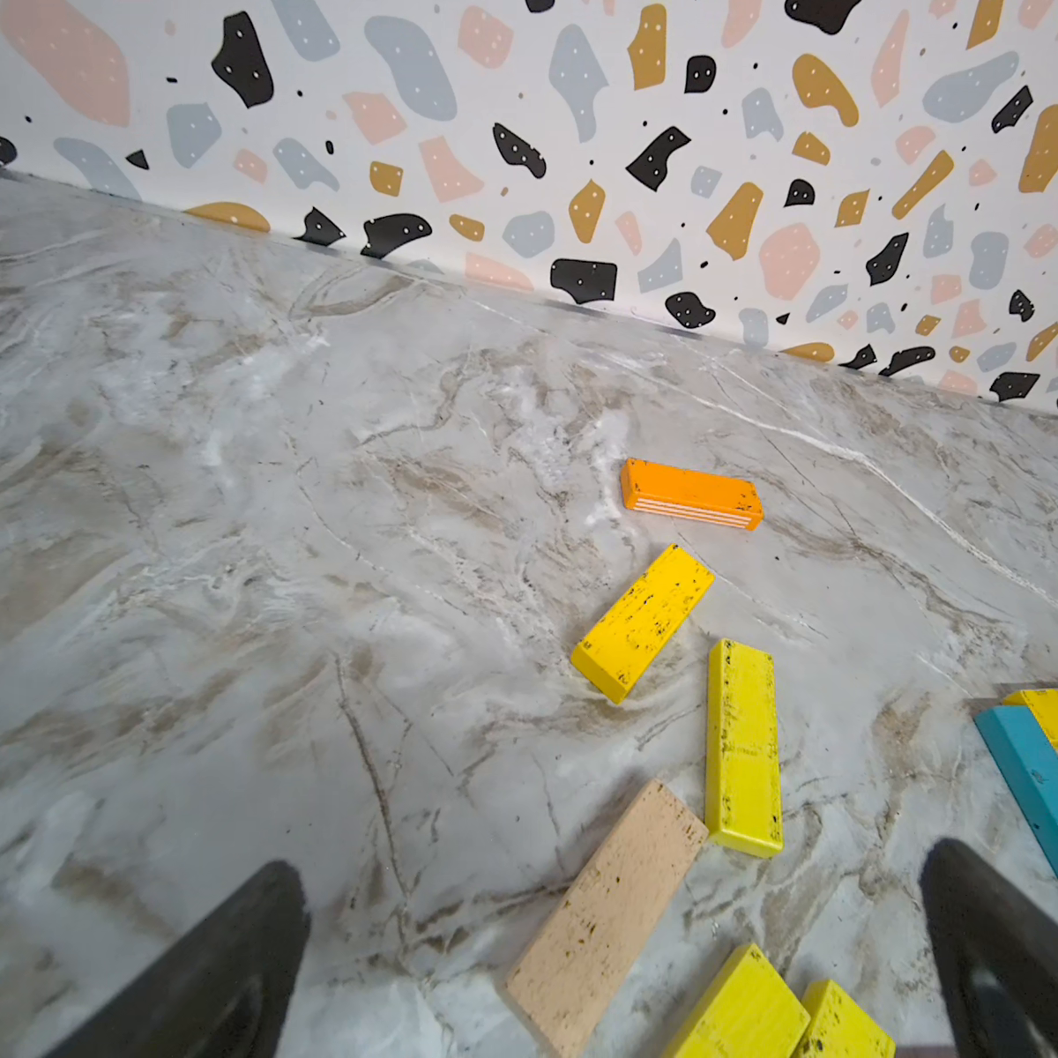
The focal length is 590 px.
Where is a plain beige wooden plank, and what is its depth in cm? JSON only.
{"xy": [575, 964], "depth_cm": 19.4}
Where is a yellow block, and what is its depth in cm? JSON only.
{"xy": [628, 637], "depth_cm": 27.6}
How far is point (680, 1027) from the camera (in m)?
0.205
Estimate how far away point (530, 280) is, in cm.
48.0
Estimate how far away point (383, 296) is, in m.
0.392
